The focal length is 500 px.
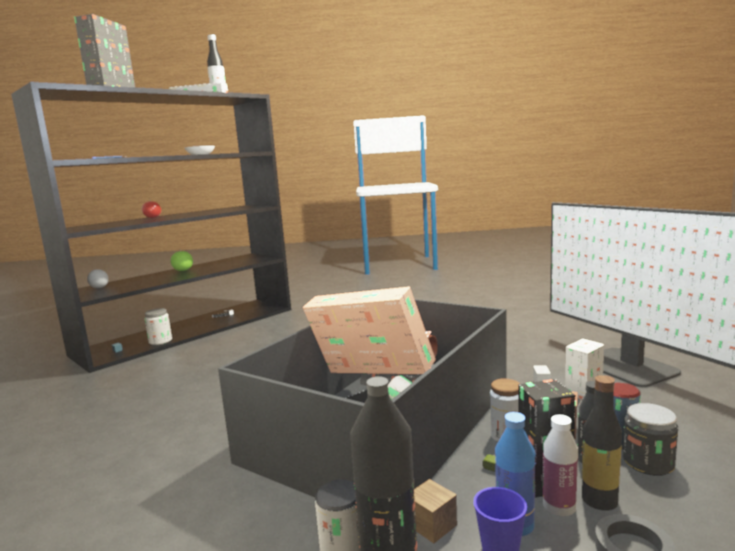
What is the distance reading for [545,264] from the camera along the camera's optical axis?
2.737 metres

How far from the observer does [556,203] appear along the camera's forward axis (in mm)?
1555

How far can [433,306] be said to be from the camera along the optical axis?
1.403 meters

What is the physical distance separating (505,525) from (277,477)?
468 mm

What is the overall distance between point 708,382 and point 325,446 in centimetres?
103.4

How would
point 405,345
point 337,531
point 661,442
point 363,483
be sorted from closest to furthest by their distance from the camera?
point 363,483
point 337,531
point 661,442
point 405,345

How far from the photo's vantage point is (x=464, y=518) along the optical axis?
0.873 meters

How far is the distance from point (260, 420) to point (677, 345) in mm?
1035

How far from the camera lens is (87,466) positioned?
1.106m

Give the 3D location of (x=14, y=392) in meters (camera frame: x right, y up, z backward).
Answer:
(-1.072, -0.355, -1.528)

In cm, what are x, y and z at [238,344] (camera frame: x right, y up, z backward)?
(-46.5, -25.0, -181.3)

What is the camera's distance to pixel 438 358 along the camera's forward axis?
1.431 meters

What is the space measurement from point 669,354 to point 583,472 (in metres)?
0.792

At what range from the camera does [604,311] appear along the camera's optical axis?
1.456 meters

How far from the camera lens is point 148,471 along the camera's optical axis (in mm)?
1074

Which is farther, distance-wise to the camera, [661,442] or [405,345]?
[405,345]

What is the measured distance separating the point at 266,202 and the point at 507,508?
1634 millimetres

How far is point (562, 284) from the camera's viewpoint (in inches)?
62.27

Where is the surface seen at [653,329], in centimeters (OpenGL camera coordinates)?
(75.1, -14.1, -132.1)

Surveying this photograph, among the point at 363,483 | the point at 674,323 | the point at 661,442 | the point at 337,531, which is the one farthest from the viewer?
the point at 674,323

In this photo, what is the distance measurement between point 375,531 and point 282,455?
0.317 meters

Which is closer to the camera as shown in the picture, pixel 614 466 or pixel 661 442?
pixel 614 466

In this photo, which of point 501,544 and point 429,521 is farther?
point 429,521
